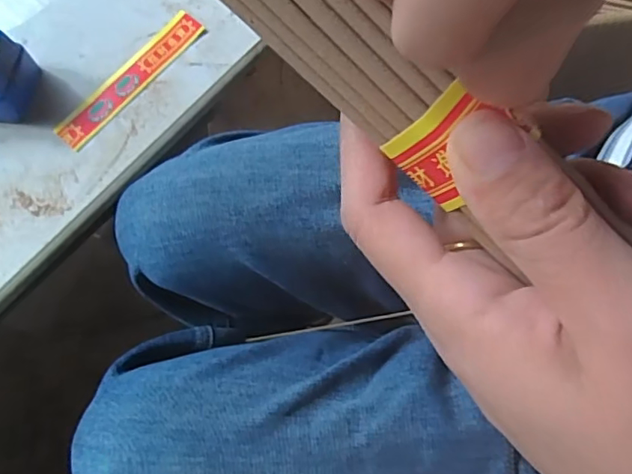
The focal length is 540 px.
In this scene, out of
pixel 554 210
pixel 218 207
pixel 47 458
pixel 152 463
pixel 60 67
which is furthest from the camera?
pixel 47 458

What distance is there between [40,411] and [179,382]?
0.512m

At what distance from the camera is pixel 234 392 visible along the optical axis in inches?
13.01

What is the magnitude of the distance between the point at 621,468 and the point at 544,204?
5.3 cm

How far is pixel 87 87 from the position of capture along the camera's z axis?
0.389 m

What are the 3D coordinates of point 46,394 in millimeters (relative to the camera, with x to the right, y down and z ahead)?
(-372, 214, 729)

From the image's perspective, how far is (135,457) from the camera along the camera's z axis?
1.005ft

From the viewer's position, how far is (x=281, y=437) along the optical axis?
32.0 centimetres

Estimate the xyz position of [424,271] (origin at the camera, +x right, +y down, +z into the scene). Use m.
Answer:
(0.027, 0.008, 0.138)

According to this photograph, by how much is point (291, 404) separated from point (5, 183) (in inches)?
9.66

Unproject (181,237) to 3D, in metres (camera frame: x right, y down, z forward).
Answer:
(-0.088, -0.001, 0.346)

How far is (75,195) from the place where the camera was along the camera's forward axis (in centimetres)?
36.5

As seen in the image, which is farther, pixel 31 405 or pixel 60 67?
pixel 31 405

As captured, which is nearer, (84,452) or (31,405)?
(84,452)

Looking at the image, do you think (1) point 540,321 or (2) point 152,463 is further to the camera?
(2) point 152,463

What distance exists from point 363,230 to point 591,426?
66mm

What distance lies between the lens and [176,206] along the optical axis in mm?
348

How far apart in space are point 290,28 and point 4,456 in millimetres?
774

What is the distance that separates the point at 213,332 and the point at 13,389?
1.568 ft

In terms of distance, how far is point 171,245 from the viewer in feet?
1.135

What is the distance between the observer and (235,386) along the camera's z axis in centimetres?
33.4

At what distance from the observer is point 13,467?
69.4 cm

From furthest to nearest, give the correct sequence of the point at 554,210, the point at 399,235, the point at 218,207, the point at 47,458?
the point at 47,458 > the point at 218,207 > the point at 399,235 > the point at 554,210
